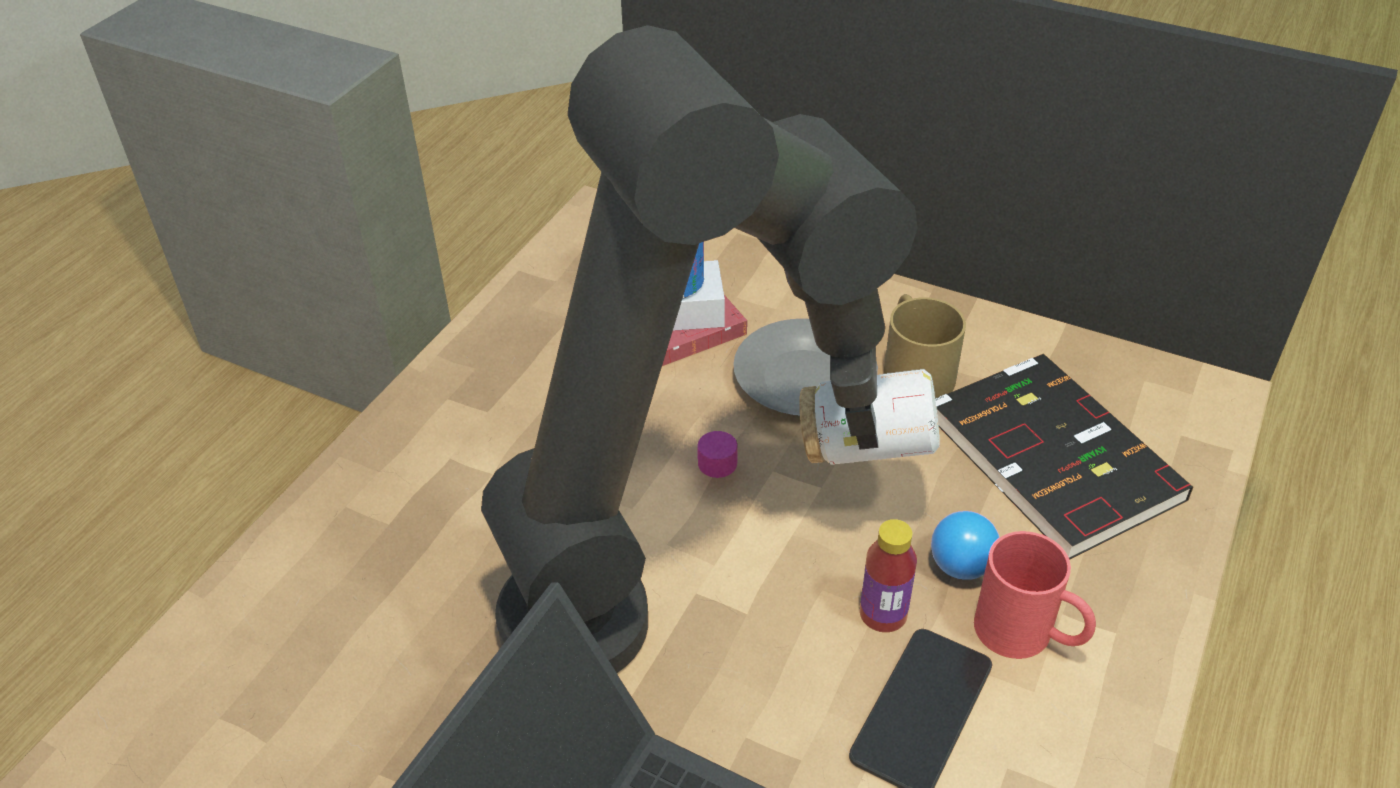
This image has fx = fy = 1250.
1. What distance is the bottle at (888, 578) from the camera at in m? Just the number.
1.14
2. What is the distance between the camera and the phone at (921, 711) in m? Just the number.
1.12
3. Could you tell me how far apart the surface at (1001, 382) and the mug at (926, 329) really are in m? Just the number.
0.11
